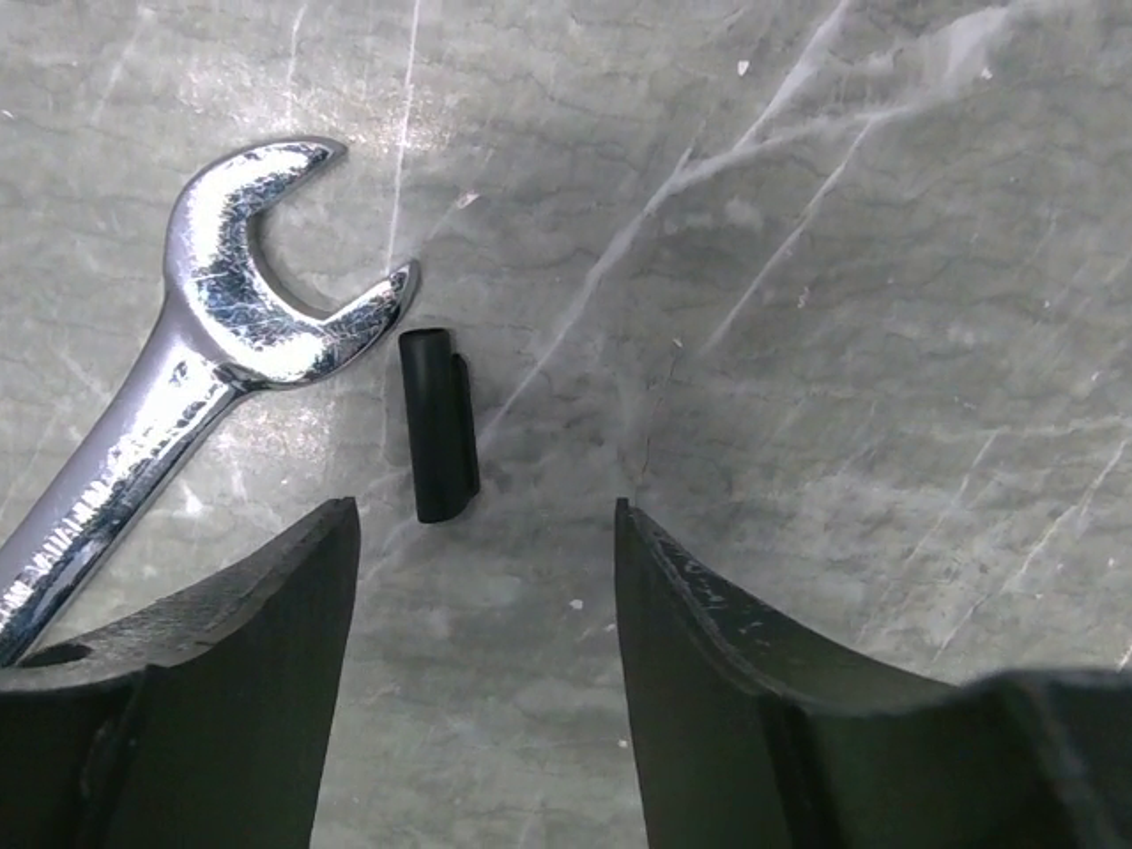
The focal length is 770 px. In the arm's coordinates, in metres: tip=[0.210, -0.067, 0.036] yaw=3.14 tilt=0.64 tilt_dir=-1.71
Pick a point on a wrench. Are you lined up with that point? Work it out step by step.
Wrench: pixel (211, 336)
Where the gripper would land if it went straight down: (480, 477)
Offset right in the image ≈ -0.056 m
Offset up in the image ≈ 0.033 m
Image right, in the arm's axes = (cos(yaw), sin(yaw)) = (cos(3.14), sin(3.14)) = (-1.000, 0.002)
Image up, in the arm's axes = (-sin(yaw), cos(yaw)) = (-0.002, -1.000)
Move = offset right × image right + offset up × image up = -0.056 × (-1.000, 0.002) + 0.033 × (-0.002, -1.000) = (0.056, -0.033) m
Goal = tip + move = (0.210, -0.067) + (0.056, -0.033) = (0.266, -0.100) m
Length of the move = √(0.056² + (-0.033)²) = 0.065 m
Lined up (within 0.02 m)? 0.065 ≥ 0.02, so no
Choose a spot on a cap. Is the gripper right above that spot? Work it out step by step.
Cap: pixel (437, 425)
Where the gripper would land if it went straight down: (480, 477)
Offset right in the image ≈ -0.009 m
Offset up in the image ≈ 0.013 m
Image right, in the arm's axes = (cos(yaw), sin(yaw)) = (cos(3.14), sin(3.14)) = (-1.000, 0.002)
Image up, in the arm's axes = (-sin(yaw), cos(yaw)) = (-0.002, -1.000)
Move = offset right × image right + offset up × image up = -0.009 × (-1.000, 0.002) + 0.013 × (-0.002, -1.000) = (0.009, -0.013) m
Goal = tip + move = (0.210, -0.067) + (0.009, -0.013) = (0.219, -0.080) m
Length of the move = √(0.009² + (-0.013)²) = 0.016 m
Lined up (within 0.02 m)? 0.016 < 0.02, so yes
